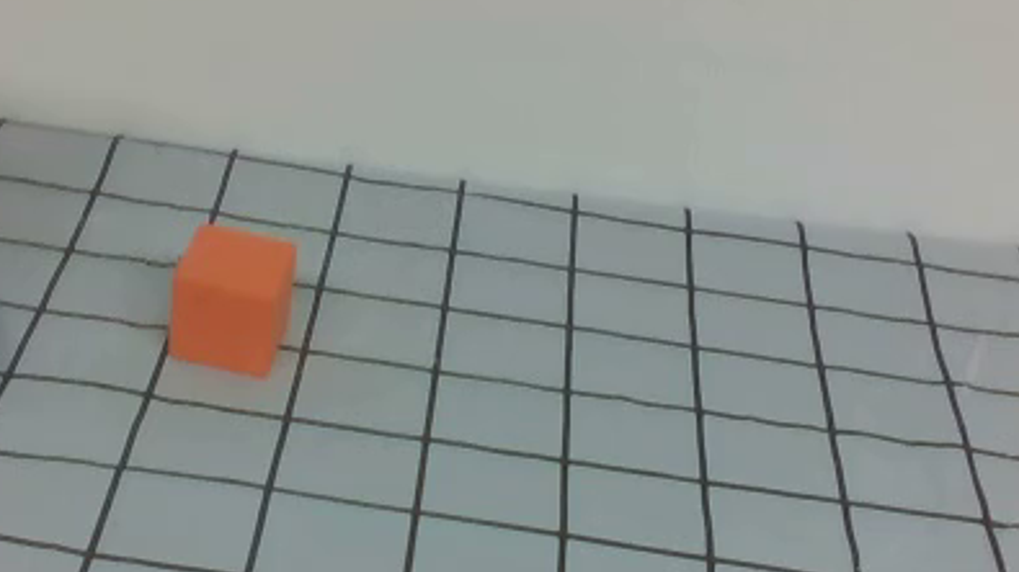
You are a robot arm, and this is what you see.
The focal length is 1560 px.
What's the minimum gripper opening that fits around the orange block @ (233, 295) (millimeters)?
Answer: 42 millimeters.
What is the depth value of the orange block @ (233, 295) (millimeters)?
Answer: 543 millimeters.
